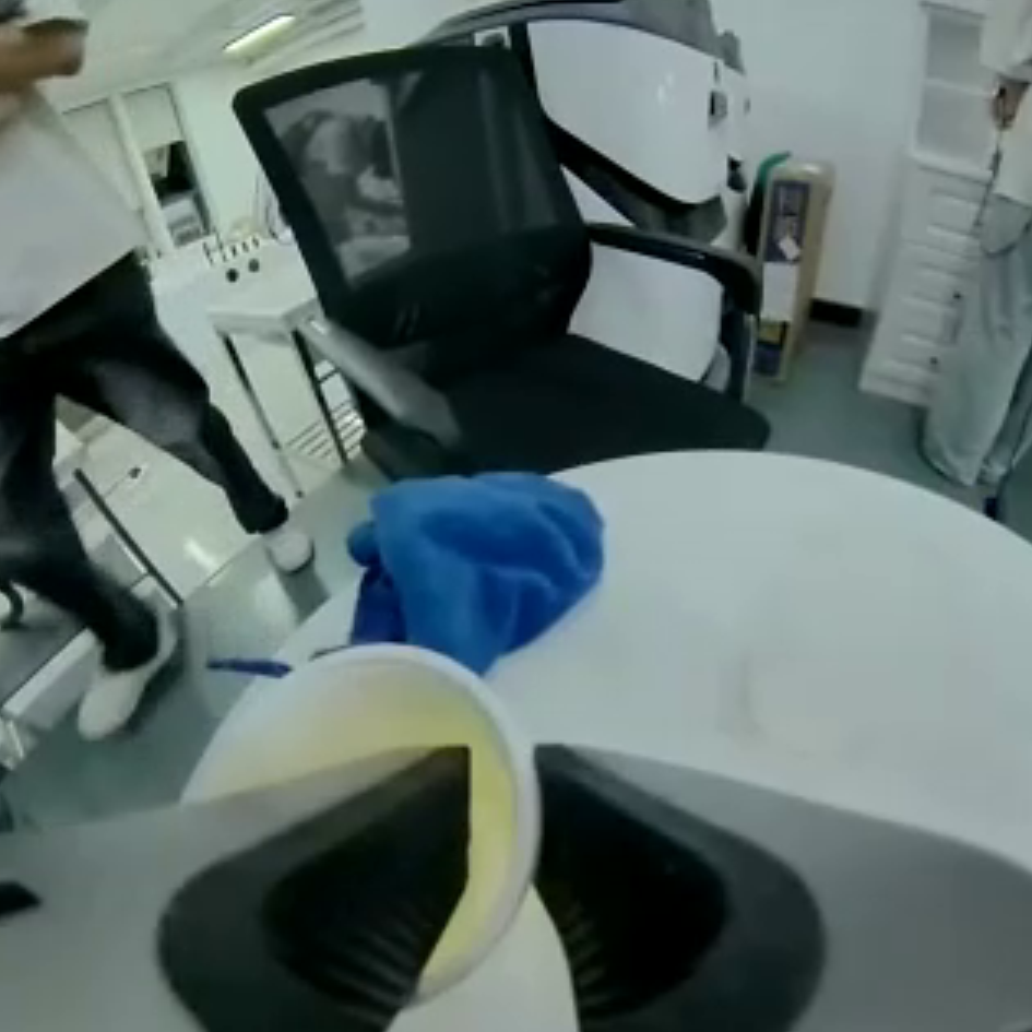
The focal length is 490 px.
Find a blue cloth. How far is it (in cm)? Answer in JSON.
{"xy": [483, 561], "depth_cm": 22.0}
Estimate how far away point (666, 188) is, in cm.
77.7
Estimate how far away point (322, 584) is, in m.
1.241
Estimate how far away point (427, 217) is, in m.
0.674
